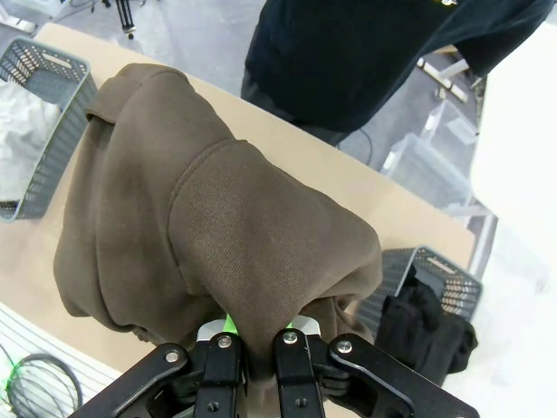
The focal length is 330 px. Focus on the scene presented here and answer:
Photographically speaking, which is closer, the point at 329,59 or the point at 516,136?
the point at 329,59

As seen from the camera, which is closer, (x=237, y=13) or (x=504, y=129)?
(x=504, y=129)

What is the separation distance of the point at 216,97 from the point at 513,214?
87.8 cm

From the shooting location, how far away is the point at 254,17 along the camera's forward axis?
1.602 m

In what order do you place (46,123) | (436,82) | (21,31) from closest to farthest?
(46,123) → (21,31) → (436,82)

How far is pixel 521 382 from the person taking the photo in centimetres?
111.7

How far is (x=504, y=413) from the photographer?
1094mm

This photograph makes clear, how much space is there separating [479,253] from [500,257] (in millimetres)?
156

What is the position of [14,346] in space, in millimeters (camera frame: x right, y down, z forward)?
(-682, 352, 597)

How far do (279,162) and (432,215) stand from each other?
386mm

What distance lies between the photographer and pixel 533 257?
143.6 cm

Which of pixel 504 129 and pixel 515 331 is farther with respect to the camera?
pixel 515 331

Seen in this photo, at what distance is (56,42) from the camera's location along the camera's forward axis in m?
0.556

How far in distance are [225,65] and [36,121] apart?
3.949 feet

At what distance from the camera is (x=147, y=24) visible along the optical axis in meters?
1.452

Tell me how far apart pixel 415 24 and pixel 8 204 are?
29.13 inches

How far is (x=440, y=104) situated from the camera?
185.3cm

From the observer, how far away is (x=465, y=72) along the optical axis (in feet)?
6.489

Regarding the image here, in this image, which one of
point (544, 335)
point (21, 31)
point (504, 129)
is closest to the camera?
point (504, 129)

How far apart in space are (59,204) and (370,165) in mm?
1479

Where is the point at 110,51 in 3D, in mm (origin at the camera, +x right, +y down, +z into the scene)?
(-357, -339, 585)

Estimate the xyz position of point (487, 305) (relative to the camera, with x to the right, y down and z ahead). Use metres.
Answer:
(1.231, 0.556, 1.609)

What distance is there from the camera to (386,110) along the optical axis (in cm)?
174.7
